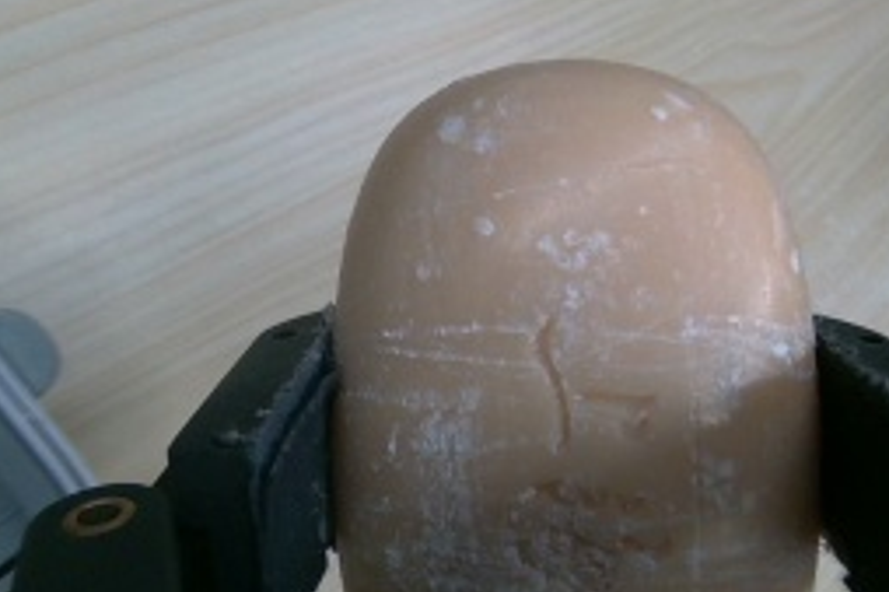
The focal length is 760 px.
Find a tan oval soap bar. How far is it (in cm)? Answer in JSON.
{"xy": [575, 331], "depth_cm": 7.9}
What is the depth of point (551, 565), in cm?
7.8
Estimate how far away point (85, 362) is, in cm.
19.2
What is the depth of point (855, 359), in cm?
8.4
